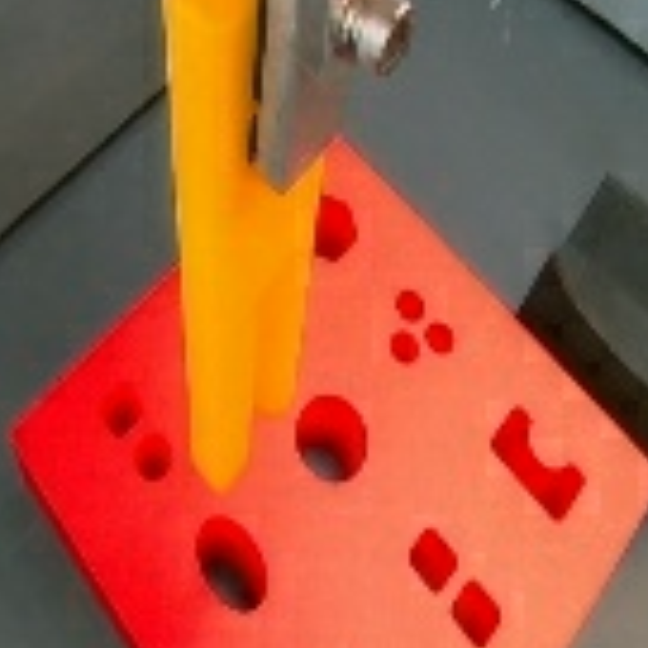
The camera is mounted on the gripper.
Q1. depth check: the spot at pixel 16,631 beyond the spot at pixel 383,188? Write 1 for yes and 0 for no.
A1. 0

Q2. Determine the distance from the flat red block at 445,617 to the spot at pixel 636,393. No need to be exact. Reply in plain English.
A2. About 6 inches, straight-line.

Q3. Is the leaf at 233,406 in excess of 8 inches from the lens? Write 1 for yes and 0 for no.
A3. I don't see any leaf in this image.

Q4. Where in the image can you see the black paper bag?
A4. I can't spot any black paper bag.

